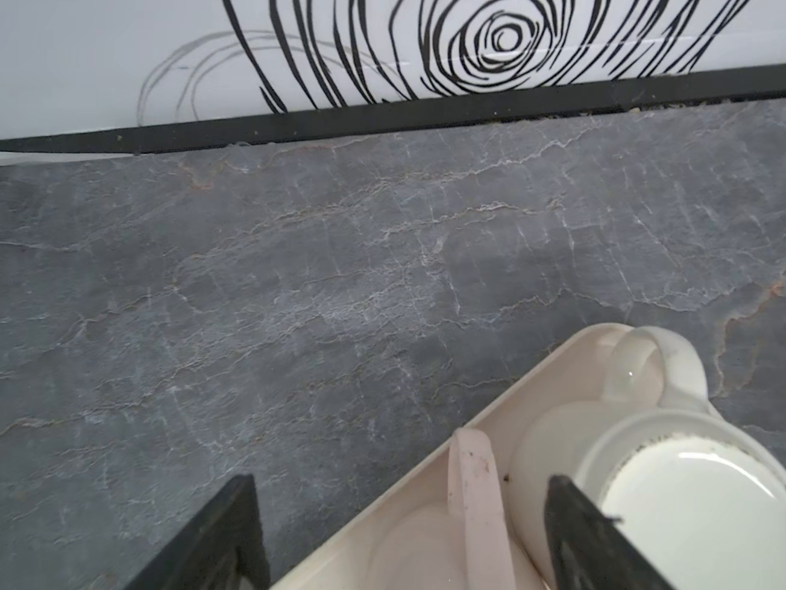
> If the gripper closed right now aiming at the mug at x=703, y=501, on which side of the gripper, from the camera's view, would the mug at x=703, y=501 be left behind, right or left?
right
> To push the mug at x=703, y=501 out of the shot without it ever being centred, should the camera turn right or left?
left
